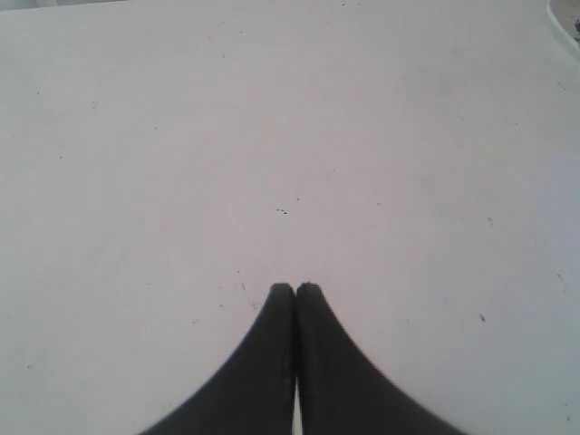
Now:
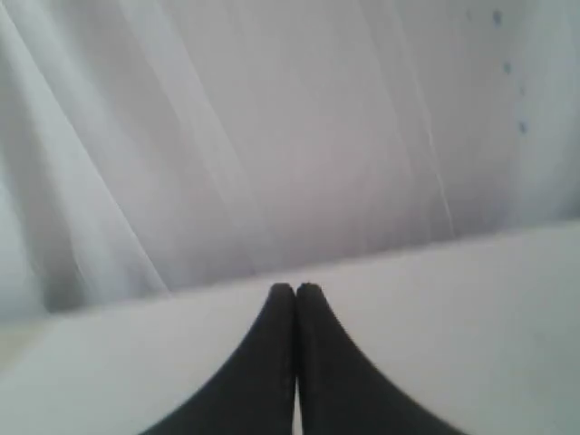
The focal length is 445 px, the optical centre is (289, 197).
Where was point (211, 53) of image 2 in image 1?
out of view
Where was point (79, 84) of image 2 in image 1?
out of view
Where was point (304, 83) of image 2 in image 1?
out of view
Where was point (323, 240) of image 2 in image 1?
out of view
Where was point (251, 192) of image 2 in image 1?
out of view
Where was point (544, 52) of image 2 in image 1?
out of view
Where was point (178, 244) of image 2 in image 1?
out of view
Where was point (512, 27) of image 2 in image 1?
out of view
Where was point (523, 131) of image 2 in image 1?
out of view
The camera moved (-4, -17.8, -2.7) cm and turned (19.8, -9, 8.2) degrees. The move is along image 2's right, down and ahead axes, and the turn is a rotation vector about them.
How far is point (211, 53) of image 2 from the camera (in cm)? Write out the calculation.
In image 1: out of view, so can't triangulate
Depth: about 68.0 cm
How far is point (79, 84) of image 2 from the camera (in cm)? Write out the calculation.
In image 1: out of view, so can't triangulate
Depth: about 72.4 cm
